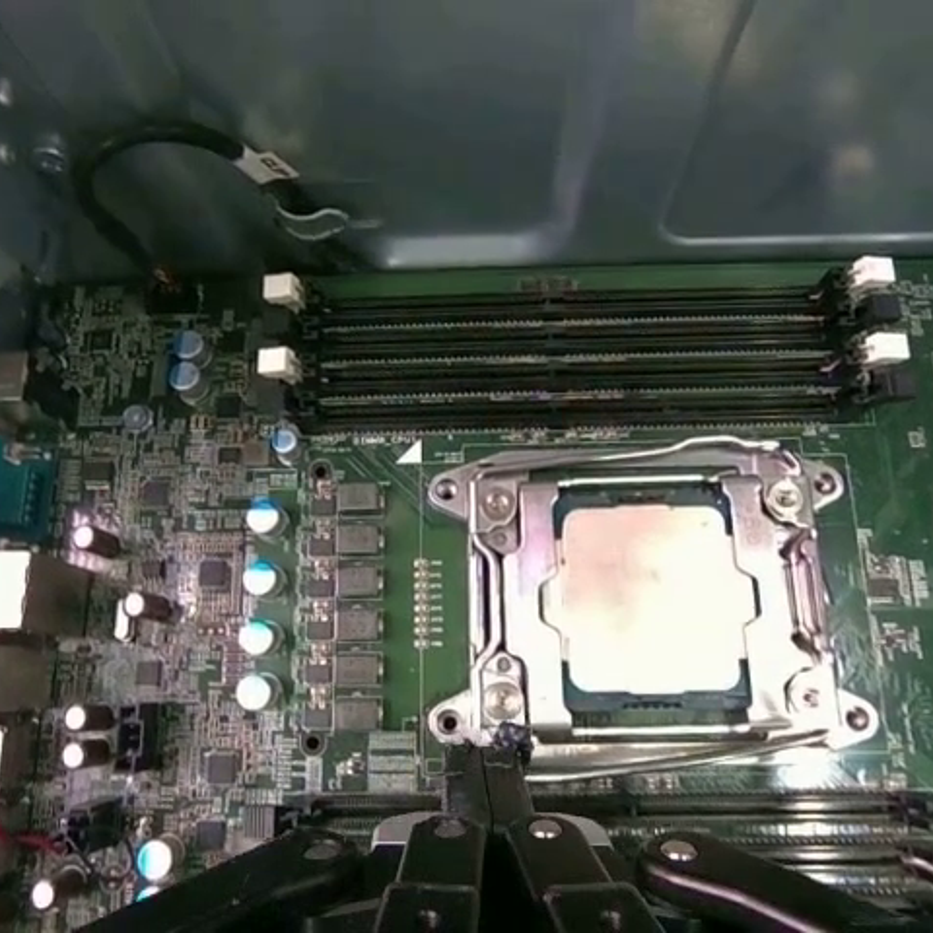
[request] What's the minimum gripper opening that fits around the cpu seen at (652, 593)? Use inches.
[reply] 1.9 inches
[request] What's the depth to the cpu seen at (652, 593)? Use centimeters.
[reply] 18.0 centimeters
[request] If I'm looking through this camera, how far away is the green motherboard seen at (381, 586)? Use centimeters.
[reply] 18.9 centimeters
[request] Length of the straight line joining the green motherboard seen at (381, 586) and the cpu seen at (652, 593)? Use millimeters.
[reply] 64 millimeters
